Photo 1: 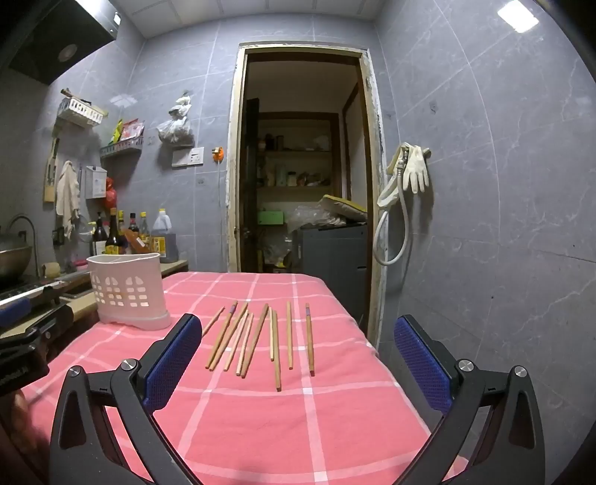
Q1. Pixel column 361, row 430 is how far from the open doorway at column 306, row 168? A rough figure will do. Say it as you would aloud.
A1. two thousand three hundred sixty-six millimetres

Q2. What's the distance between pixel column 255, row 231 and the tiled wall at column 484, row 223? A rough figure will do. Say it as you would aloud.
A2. one thousand six hundred forty-four millimetres

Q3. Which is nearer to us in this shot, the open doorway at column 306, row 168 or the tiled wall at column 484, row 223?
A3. the tiled wall

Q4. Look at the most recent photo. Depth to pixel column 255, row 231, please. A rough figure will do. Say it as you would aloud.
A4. one thousand eight hundred eighty-three millimetres

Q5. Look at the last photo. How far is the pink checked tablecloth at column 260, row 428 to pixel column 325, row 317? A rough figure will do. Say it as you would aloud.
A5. two hundred seventy-three millimetres

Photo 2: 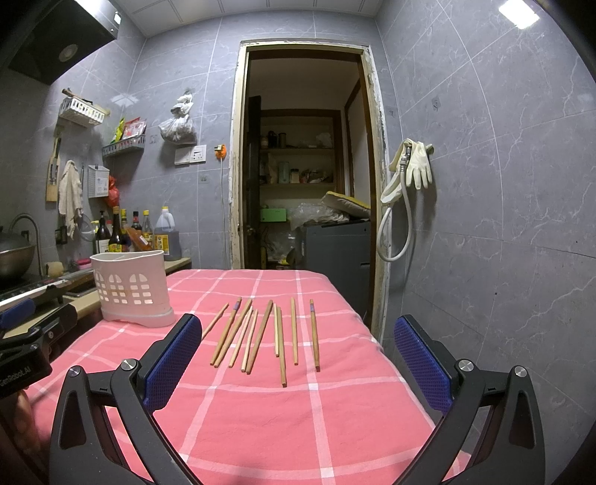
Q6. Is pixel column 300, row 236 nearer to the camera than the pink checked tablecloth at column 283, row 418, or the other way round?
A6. the pink checked tablecloth at column 283, row 418

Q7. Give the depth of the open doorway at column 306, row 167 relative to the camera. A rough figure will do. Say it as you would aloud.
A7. two thousand two hundred eighty-five millimetres

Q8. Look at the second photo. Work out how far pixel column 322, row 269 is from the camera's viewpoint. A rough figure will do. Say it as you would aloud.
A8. one thousand four hundred thirty-two millimetres

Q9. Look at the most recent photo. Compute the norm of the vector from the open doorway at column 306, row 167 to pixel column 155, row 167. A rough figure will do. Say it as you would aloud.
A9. one thousand six hundred fifteen millimetres

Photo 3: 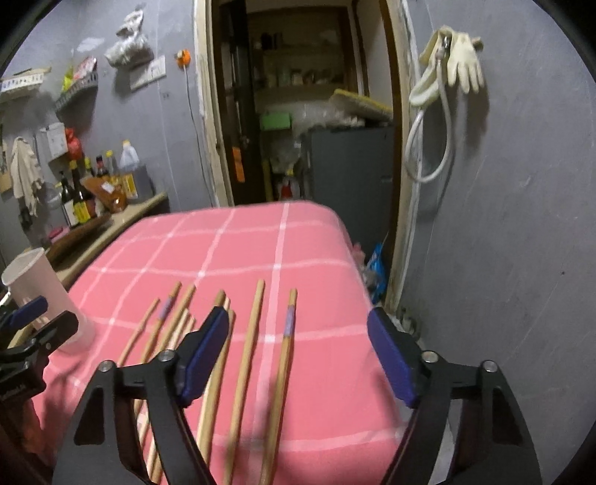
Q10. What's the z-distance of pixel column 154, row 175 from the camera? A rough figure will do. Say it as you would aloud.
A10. seven hundred forty-six millimetres

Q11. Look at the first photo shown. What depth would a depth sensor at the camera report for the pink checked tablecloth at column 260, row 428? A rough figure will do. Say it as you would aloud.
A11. one hundred fifty-four millimetres

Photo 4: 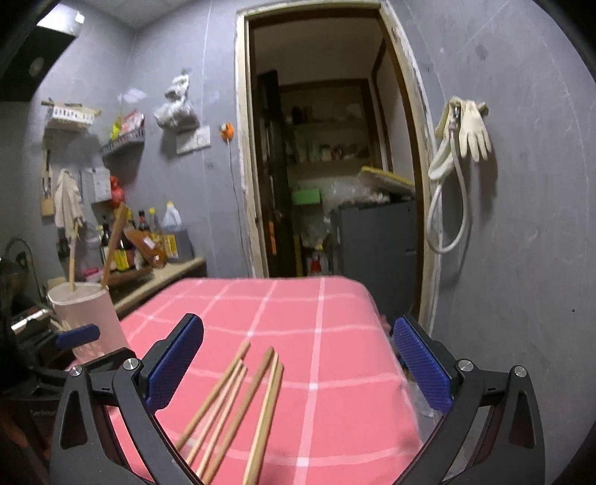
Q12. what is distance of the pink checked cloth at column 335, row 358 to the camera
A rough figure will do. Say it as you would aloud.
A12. two hundred sixty-three millimetres

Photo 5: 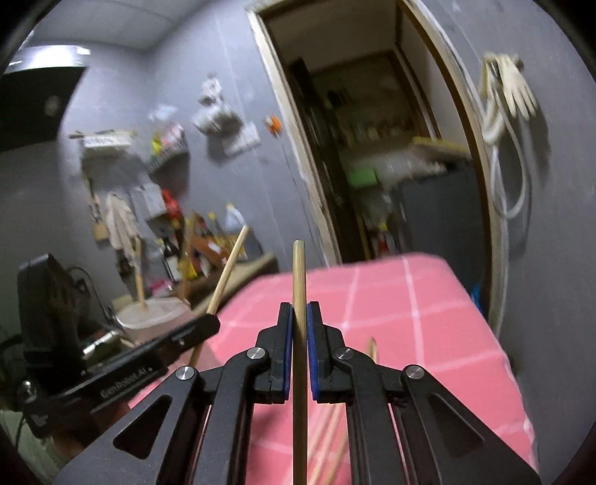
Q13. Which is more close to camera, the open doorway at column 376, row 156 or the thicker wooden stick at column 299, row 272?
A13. the thicker wooden stick

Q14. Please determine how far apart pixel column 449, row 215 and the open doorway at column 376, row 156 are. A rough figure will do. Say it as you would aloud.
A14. one thousand ninety-five millimetres

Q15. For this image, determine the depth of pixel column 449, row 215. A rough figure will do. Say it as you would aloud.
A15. nine hundred eighty-five millimetres

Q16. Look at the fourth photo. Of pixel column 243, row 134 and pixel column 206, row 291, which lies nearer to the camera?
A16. pixel column 206, row 291

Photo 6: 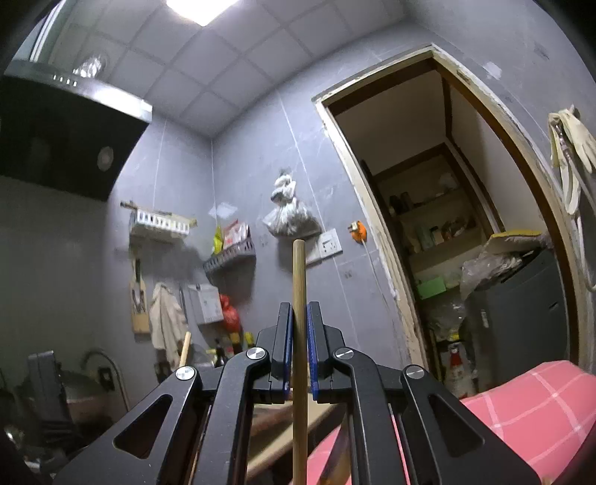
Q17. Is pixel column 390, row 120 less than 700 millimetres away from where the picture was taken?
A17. no

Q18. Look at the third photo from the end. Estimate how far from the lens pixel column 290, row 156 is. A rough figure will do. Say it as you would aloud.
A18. one thousand nine hundred eighty-seven millimetres

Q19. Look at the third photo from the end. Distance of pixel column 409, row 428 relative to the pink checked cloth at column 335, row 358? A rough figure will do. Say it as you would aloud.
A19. one hundred thirty-six millimetres

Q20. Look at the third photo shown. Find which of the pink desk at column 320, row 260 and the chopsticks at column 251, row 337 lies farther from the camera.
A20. the pink desk

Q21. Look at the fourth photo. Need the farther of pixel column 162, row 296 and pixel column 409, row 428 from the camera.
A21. pixel column 162, row 296

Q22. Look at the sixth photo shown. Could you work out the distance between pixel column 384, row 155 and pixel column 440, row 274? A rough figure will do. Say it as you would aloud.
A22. one thousand one hundred eighty-six millimetres

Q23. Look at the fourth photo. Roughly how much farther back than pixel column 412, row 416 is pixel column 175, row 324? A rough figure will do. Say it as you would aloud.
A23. two hundred two millimetres

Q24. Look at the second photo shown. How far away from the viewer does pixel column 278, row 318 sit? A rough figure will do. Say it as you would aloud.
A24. three hundred ninety-two millimetres

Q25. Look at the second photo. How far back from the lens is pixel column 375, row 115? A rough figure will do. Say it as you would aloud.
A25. one thousand millimetres

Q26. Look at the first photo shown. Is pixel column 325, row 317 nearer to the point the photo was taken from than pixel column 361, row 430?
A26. no

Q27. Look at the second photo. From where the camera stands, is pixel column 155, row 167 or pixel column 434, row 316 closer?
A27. pixel column 434, row 316

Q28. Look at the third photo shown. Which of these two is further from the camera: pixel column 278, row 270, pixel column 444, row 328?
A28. pixel column 444, row 328

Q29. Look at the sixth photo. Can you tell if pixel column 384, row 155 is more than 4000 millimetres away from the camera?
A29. no

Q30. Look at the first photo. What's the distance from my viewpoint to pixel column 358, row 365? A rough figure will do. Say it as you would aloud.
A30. two hundred forty-nine millimetres

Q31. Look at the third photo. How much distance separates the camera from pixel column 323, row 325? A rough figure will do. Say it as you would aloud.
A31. two hundred ten millimetres

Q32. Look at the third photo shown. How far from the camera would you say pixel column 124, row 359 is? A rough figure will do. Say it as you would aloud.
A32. one hundred seventy-two millimetres

